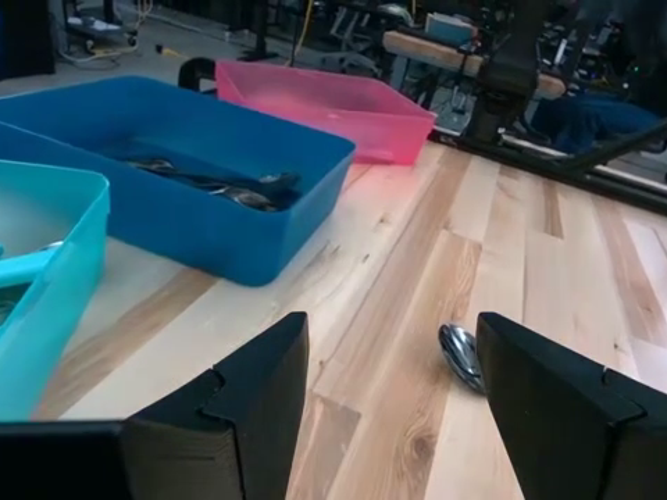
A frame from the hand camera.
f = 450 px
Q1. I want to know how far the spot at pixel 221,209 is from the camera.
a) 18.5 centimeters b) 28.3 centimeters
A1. b

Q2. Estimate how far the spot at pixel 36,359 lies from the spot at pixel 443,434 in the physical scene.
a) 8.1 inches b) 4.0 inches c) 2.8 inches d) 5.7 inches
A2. a

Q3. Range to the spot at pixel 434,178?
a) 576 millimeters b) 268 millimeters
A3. a

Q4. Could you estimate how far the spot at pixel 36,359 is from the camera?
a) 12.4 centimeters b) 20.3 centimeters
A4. b

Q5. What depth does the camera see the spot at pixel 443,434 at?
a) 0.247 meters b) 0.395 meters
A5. a

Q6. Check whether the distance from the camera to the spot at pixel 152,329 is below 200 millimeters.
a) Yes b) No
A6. b

